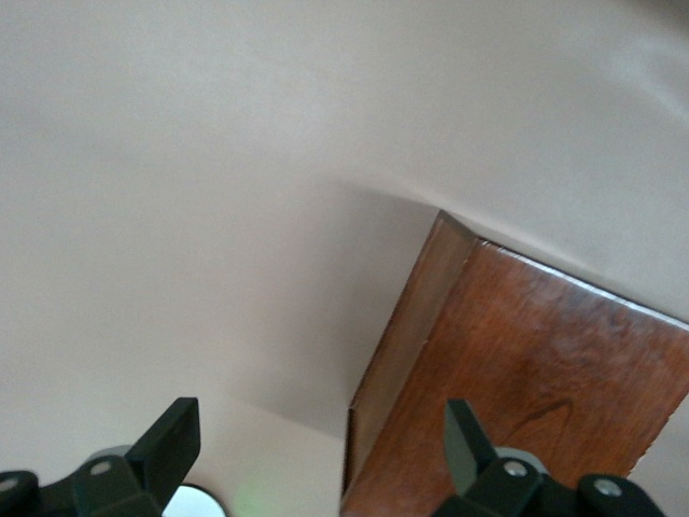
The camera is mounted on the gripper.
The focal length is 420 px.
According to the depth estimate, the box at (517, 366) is forty-one centimetres from the camera.
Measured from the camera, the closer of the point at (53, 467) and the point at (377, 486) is the point at (377, 486).
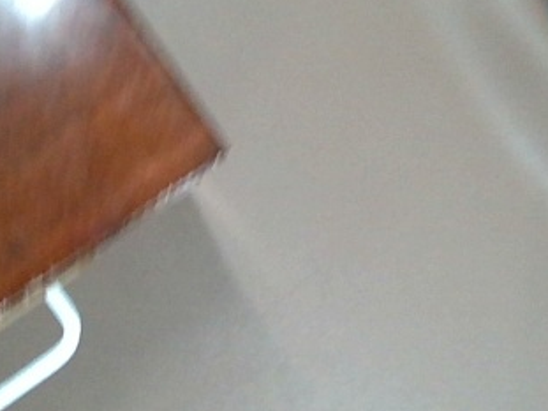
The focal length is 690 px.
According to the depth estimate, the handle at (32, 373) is forty-five centimetres from the camera.
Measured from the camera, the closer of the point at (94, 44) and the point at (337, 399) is the point at (94, 44).
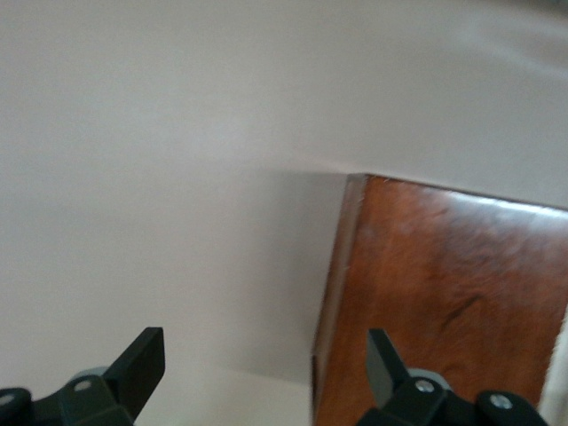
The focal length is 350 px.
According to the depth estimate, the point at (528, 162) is fifty-eight centimetres from the camera.
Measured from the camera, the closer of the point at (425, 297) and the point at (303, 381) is the point at (425, 297).
